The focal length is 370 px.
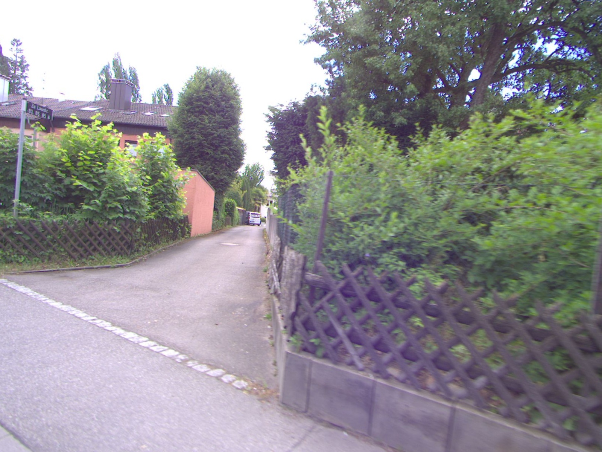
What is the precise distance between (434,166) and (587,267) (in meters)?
1.50

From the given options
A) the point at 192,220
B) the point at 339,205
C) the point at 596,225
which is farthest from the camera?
the point at 192,220

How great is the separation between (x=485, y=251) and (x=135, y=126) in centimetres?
2799

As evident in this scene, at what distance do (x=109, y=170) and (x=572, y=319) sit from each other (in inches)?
353

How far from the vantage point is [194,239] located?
14.9m

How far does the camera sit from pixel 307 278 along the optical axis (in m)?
2.90

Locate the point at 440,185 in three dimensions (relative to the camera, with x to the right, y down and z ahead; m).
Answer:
(1.75, -0.49, 4.57)

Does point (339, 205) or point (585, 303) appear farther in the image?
point (339, 205)

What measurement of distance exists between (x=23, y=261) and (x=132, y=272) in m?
1.79

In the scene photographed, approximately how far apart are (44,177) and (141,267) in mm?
2676

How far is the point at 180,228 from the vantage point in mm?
13434

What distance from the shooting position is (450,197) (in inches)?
146

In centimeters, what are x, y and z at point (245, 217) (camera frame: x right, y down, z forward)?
(-706, -105, 4823)

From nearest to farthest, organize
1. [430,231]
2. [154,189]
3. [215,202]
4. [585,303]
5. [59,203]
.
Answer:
[585,303]
[430,231]
[59,203]
[154,189]
[215,202]

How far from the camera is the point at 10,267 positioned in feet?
22.1

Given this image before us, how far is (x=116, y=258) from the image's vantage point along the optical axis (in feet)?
27.3

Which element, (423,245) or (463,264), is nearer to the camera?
(423,245)

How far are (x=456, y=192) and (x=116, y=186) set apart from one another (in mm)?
7508

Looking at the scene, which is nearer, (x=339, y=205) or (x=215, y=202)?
(x=339, y=205)

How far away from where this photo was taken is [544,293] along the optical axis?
2755 mm

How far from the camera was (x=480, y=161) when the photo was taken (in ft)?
11.0

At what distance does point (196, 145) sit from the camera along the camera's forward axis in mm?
22875

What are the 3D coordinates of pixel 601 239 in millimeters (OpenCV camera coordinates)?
(1909, 83, 2263)
